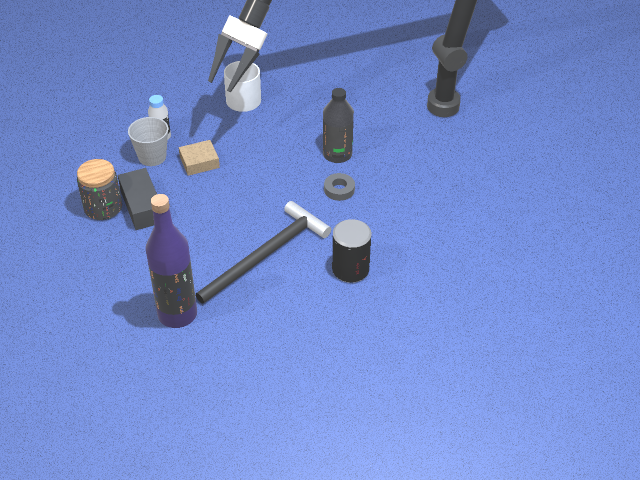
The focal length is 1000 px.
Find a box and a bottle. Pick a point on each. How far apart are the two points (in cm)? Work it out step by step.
Box: at (199, 157), depth ≈ 217.5 cm
Bottle: at (338, 128), depth ≈ 213.6 cm
Gap across the image ≈ 30.8 cm
Depth gap = 217.5 - 213.6 = 3.9 cm
Total distance = √(gap across the image² + depth gap²) = √(30.8² + 3.9²) = 31.0 cm
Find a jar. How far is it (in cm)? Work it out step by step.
Location: (99, 189)
Edge pixels: (93, 159), (105, 219)
Span in pixels = √((105 - 93)² + (219 - 159)²) = 61 px
Real span ≈ 12.6 cm
Depth = focal length · real span / span in pixels = 1000 · 12.6 / 61 = 206.6 cm
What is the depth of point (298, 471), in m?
1.679
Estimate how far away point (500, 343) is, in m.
1.866
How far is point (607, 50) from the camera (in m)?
2.499
